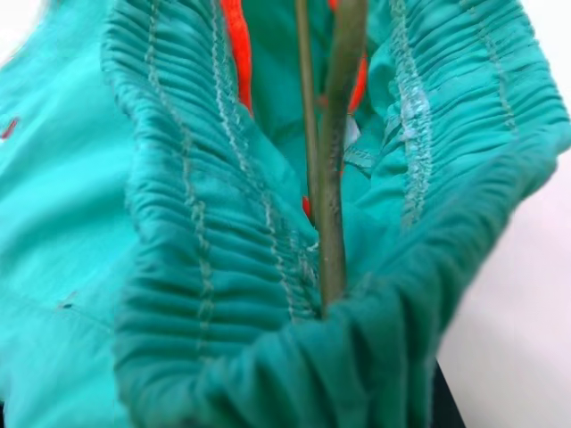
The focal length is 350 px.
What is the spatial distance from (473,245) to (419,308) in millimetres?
23

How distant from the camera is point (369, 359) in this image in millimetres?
72

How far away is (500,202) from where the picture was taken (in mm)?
90

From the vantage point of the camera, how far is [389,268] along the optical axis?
0.084 m

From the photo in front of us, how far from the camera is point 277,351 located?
67mm

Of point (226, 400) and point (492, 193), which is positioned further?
point (492, 193)

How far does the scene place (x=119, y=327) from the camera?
75 millimetres

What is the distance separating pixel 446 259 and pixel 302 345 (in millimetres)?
44

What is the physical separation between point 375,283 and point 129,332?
0.180 ft

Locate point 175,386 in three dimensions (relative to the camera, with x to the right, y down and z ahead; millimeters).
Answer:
(-21, 34, 68)

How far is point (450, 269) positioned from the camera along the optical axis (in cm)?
8.6

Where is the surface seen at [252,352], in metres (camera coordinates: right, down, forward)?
(-0.005, 0.027, 0.068)

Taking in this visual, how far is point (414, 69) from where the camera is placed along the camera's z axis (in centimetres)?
10.0

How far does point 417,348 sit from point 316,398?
1.20 inches

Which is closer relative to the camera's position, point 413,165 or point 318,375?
point 318,375

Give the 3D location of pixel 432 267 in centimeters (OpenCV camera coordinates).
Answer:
(3.6, 1.3, 8.4)

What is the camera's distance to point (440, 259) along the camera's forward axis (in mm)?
86

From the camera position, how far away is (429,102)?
0.096 metres

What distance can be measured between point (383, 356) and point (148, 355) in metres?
0.050

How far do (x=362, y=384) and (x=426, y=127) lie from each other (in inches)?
2.62
